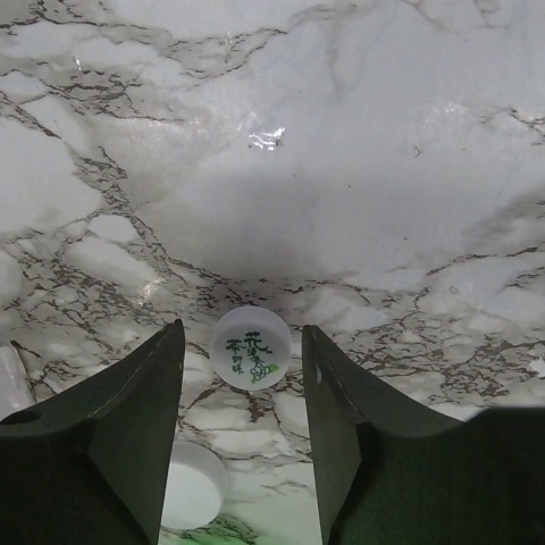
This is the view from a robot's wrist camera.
Would the gripper have to move left or right to meet the marble @ (391, 173)?
right
What's the remaining forward stroke to the marble @ (391, 173)?
I'd say 37 mm.
how far from the white cap @ (250, 351) are the gripper tips right now
Something like 6 mm.
